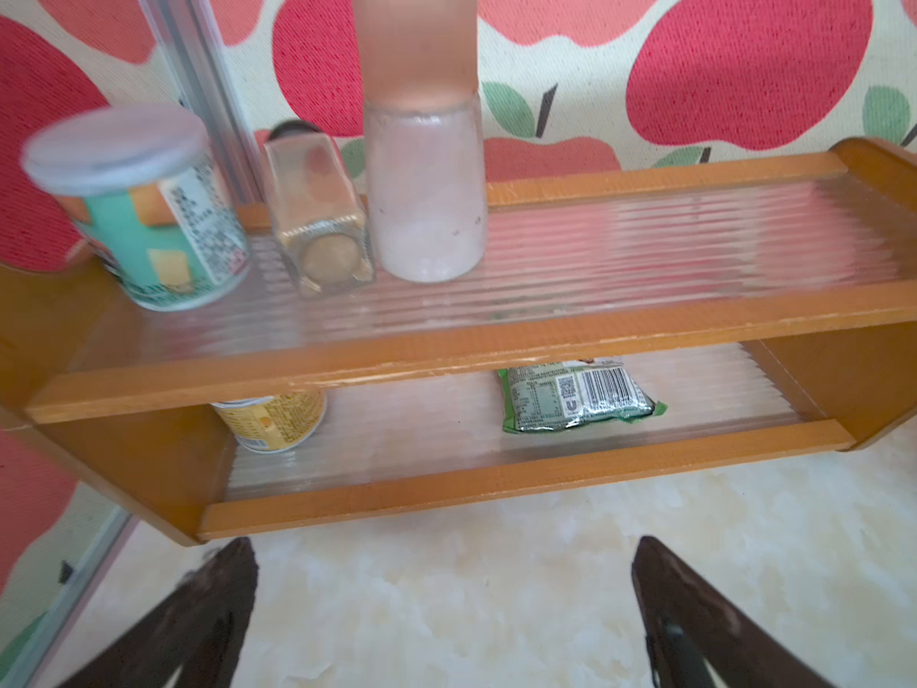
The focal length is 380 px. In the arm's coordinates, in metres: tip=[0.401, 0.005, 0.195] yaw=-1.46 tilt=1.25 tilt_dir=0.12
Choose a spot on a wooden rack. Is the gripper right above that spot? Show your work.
Wooden rack: pixel (95, 376)
Going straight down, the gripper lands at: (452, 662)
Error right in the image ≈ -0.149 m
Error up in the image ≈ 0.073 m
Image right, in the arm's axes = (cos(yaw), sin(yaw)) = (cos(-1.46), sin(-1.46)) = (0.111, -0.994)
Image up, in the arm's axes = (-sin(yaw), cos(yaw)) = (0.994, 0.111)
Move = error right · image right + error up · image up = -0.149 · (0.111, -0.994) + 0.073 · (0.994, 0.111) = (0.056, 0.156) m
Goal = tip + move = (0.401, 0.005) + (0.056, 0.156) = (0.457, 0.161) m
Length of the move = √(0.056² + 0.156²) = 0.166 m
Lined up (within 0.02 m)? 0.166 ≥ 0.02, so no
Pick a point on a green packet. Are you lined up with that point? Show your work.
Green packet: pixel (565, 395)
Going straight down, the gripper lands at: (452, 662)
Error right in the image ≈ 0.090 m
Error up in the image ≈ 0.146 m
Image right, in the arm's axes = (cos(yaw), sin(yaw)) = (cos(-1.46), sin(-1.46)) = (0.111, -0.994)
Image up, in the arm's axes = (-sin(yaw), cos(yaw)) = (0.994, 0.111)
Move = error right · image right + error up · image up = 0.090 · (0.111, -0.994) + 0.146 · (0.994, 0.111) = (0.155, -0.073) m
Goal = tip + move = (0.401, 0.005) + (0.155, -0.073) = (0.556, -0.068) m
Length of the move = √(0.155² + (-0.073)²) = 0.171 m
Lined up (within 0.02 m)? 0.171 ≥ 0.02, so no
